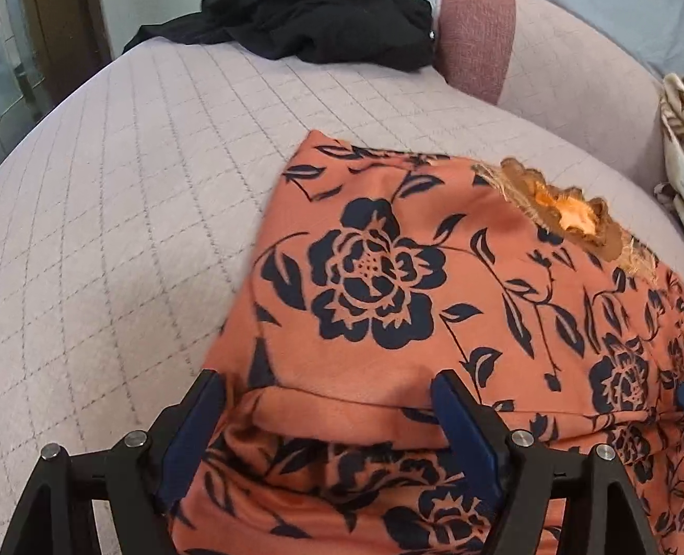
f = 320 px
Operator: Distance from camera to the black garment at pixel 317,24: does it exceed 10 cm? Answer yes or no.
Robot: Yes.
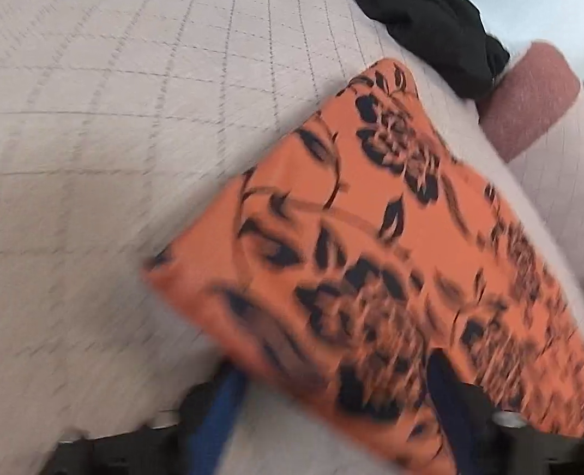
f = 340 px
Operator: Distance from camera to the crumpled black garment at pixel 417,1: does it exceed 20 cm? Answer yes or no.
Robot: Yes.
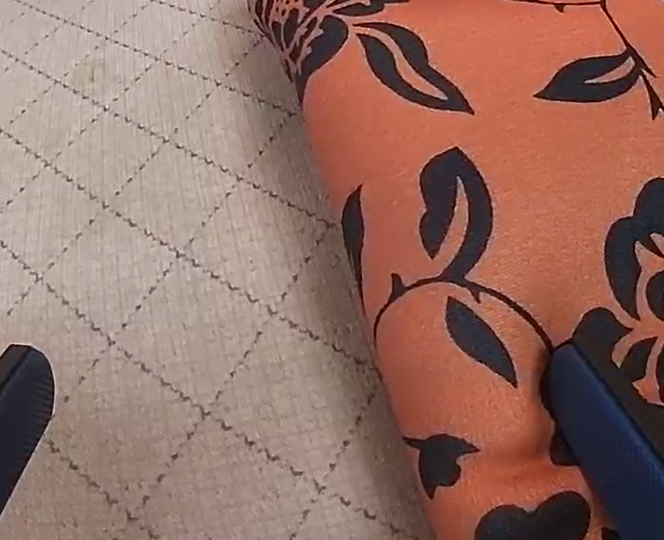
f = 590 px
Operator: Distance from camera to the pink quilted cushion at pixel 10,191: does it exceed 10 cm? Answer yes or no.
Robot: Yes.
